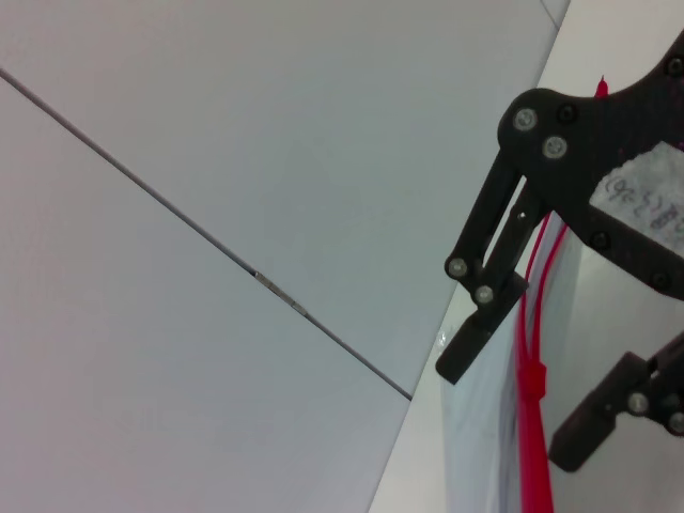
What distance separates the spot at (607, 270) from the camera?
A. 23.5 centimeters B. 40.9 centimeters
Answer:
B
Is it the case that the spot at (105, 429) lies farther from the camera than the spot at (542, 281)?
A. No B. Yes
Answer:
A
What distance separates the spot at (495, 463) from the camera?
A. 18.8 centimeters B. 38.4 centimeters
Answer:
B
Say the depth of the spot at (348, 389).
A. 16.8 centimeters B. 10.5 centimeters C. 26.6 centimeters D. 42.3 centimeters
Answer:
D
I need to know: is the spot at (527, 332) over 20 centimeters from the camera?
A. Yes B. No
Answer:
A
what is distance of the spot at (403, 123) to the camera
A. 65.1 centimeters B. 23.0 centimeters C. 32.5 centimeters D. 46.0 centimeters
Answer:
D
